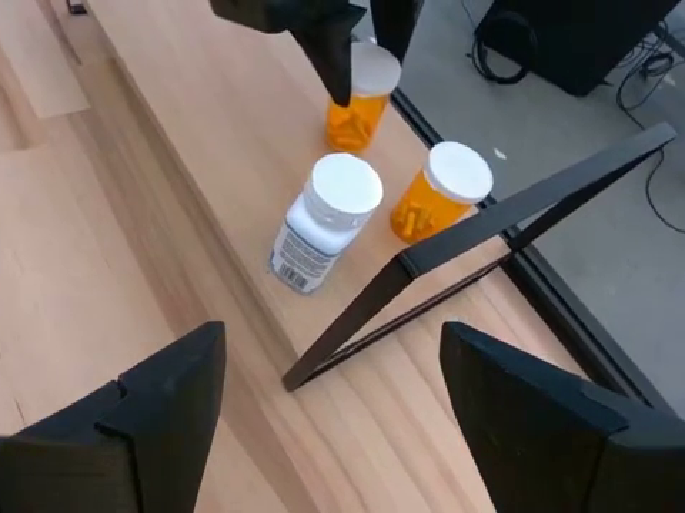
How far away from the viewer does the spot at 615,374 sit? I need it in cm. 39.0cm
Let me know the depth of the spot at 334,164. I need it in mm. 246mm
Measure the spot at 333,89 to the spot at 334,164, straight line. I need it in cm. 7.9cm
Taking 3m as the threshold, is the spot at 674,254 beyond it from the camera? no
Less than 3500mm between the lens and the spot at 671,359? yes
